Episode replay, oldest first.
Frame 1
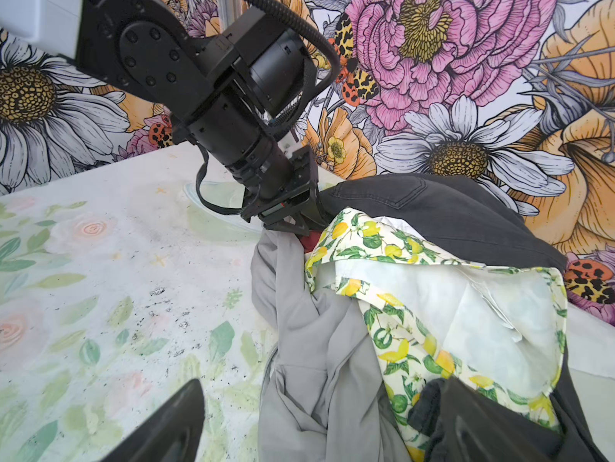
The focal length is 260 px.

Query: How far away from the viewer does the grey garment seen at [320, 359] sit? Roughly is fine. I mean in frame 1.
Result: 0.28 m
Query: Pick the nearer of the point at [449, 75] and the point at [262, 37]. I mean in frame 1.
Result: the point at [262, 37]
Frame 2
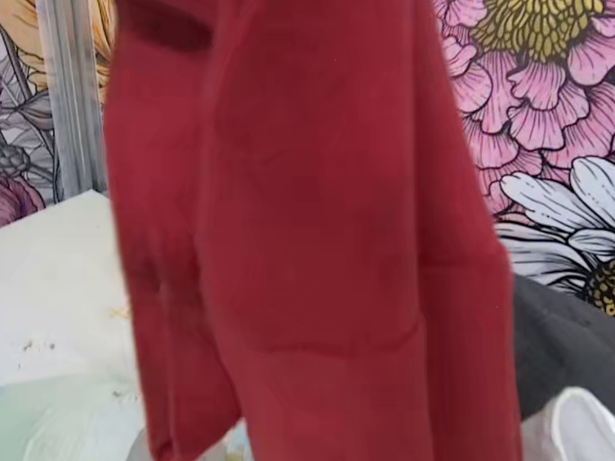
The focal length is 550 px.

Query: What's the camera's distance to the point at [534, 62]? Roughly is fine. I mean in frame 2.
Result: 0.38 m
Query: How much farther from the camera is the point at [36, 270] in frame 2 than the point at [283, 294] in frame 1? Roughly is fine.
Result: 0.21 m
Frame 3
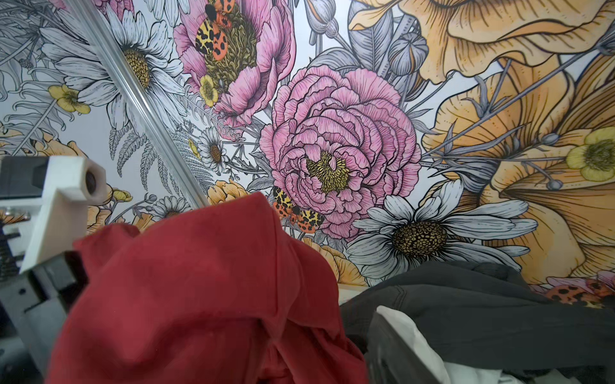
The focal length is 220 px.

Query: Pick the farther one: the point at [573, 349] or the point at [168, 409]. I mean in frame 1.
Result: the point at [573, 349]
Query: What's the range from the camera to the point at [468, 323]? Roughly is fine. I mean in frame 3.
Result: 0.28 m
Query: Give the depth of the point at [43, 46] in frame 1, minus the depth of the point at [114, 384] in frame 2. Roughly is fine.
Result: -0.28 m
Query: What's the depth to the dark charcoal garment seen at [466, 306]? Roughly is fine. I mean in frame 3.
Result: 0.29 m
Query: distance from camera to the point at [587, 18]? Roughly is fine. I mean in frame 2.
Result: 0.35 m
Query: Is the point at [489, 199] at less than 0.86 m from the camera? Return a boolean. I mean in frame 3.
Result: true
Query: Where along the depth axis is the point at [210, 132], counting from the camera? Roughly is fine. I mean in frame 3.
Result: 0.58 m
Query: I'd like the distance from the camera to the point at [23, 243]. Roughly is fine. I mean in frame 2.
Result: 0.58 m
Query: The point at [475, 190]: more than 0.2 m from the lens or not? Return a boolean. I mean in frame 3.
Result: true
